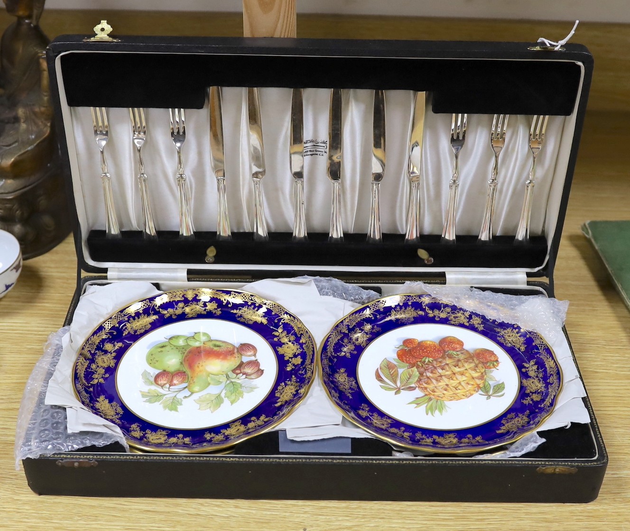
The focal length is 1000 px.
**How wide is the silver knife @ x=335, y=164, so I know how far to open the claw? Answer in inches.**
0.5 inches

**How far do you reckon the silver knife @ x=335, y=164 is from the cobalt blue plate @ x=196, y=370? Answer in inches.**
9.0 inches

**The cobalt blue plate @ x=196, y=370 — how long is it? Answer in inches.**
8.3 inches

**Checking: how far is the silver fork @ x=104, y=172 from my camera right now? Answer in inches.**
36.4 inches

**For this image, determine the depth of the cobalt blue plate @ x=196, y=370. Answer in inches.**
34.4 inches

